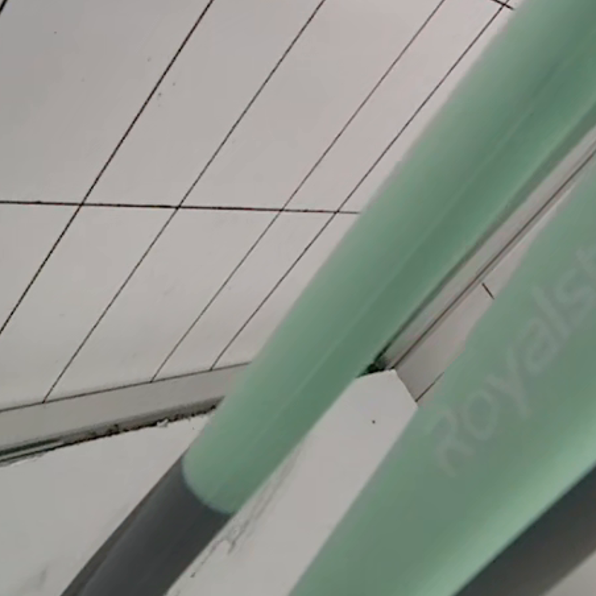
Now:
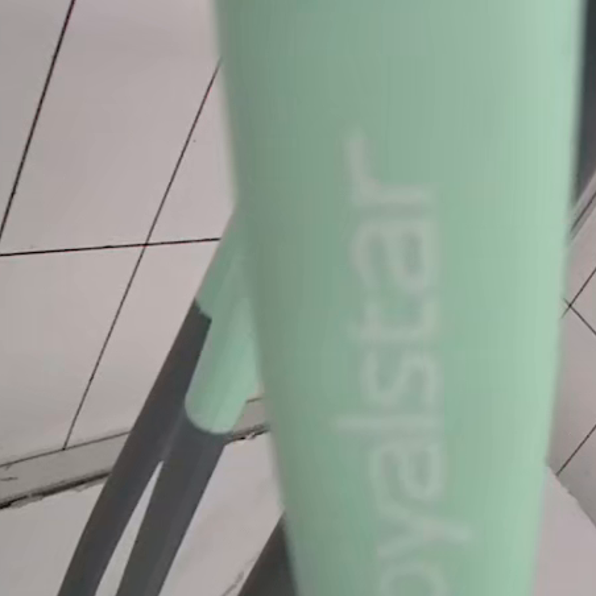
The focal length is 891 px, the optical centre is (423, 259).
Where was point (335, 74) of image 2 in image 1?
moved
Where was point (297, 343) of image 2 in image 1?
moved
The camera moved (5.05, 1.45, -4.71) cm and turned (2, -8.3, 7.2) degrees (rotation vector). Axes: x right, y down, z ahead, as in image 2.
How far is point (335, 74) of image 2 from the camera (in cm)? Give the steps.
Same point in image 1: it moved, so can't triangulate
Depth by eye ≈ 4.3 cm
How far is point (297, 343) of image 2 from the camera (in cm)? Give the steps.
Same point in image 1: it moved, so can't triangulate
Depth by eye ≈ 5.0 cm
